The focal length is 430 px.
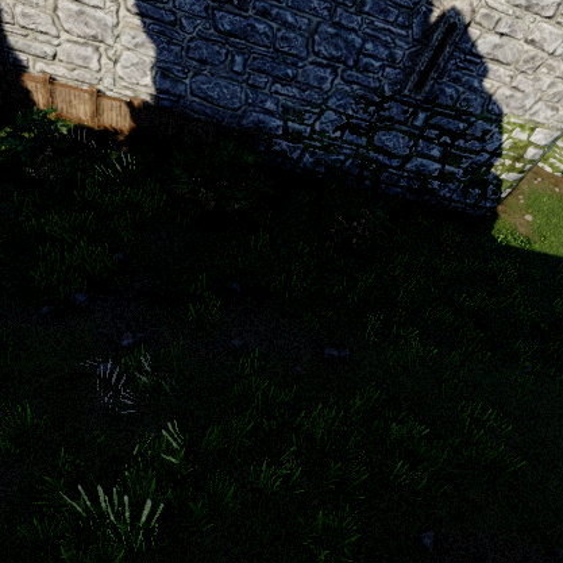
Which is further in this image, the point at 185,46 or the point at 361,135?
the point at 361,135

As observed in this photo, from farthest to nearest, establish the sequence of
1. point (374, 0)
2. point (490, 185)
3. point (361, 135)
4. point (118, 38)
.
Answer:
point (490, 185)
point (361, 135)
point (118, 38)
point (374, 0)

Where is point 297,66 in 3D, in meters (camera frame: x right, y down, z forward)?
(0.42, -5.26, 10.08)

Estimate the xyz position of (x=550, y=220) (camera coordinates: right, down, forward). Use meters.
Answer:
(10.29, -2.35, 15.39)

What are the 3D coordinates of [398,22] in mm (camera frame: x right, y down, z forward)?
(2689, -5931, 9116)

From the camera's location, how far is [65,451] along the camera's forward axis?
6.48m

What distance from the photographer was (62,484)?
621 cm

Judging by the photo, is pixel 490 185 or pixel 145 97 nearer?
pixel 145 97

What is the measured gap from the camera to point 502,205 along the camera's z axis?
15.0 m

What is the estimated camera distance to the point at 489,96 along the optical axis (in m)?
10.5

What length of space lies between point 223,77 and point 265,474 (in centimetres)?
875

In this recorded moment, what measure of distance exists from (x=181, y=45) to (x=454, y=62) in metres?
6.54

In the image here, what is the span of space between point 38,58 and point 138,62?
2.21 meters

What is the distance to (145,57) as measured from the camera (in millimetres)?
10042

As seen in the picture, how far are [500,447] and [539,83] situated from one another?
8.89 m

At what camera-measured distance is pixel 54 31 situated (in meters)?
9.61

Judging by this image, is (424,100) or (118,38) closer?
(118,38)

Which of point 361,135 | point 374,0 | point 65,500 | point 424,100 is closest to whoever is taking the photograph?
point 65,500

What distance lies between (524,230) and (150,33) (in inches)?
518

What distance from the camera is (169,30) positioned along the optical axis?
31.2 feet

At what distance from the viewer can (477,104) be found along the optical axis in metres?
10.7

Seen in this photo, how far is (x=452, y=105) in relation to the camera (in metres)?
10.8

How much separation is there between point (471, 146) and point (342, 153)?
12.5ft
